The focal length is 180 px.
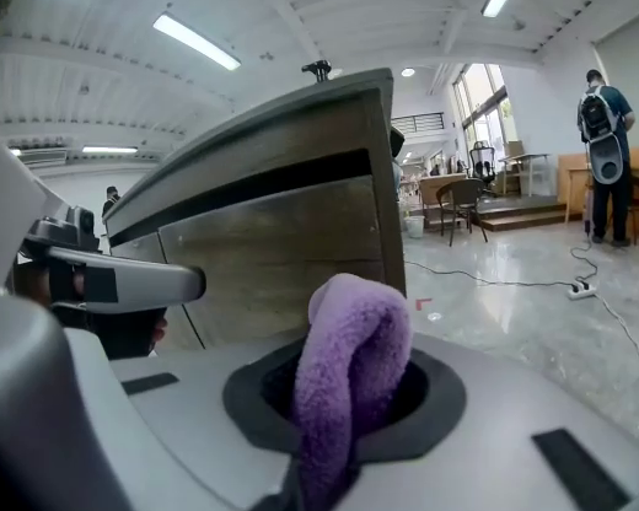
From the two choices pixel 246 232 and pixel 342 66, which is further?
pixel 342 66

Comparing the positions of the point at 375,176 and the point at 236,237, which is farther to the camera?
the point at 236,237

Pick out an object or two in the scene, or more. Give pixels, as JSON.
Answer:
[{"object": "cloth", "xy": [349, 366]}]

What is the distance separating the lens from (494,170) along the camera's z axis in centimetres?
238.5

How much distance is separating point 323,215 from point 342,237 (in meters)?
0.027

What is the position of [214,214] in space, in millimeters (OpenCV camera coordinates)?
(-132, -48, 217)

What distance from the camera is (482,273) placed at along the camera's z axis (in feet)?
3.397

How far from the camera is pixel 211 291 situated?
0.266 m

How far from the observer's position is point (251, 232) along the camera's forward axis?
0.672ft

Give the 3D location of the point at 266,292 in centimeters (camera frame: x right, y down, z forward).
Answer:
(-6.5, 4.6, 22.6)

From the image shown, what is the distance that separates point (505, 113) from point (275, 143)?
206.84 inches

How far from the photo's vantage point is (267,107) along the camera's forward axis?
5.58 inches

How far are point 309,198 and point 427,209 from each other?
99.35 inches

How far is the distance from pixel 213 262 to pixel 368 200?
0.711ft

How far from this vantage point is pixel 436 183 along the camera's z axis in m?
1.969

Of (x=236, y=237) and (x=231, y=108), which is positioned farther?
(x=231, y=108)

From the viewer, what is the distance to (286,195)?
17.6 cm

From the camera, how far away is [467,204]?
1466 mm
